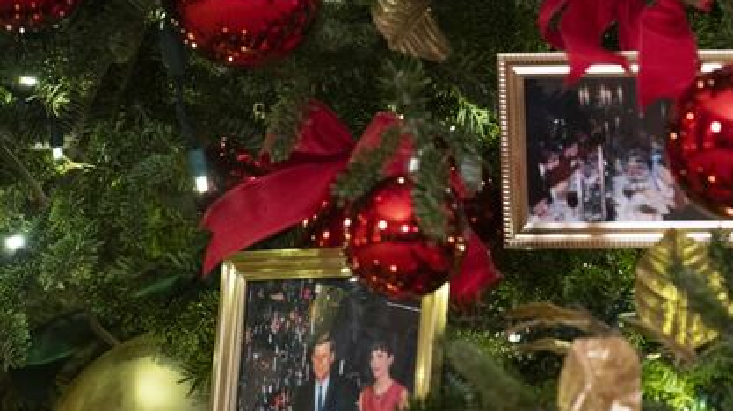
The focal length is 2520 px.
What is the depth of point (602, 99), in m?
1.587
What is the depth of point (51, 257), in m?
1.640
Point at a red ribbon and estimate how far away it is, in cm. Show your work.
Location: (313, 187)
Opposite edges: (215, 201), (482, 243)
Span in the image = √((482 - 215)² + (243 - 201)²) = 270 px
Physical span ≈ 16.9 cm
Depth = focal length · physical span / span in the image = 2520 · 16.9 / 270 = 157.7 cm
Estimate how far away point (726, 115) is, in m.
1.453
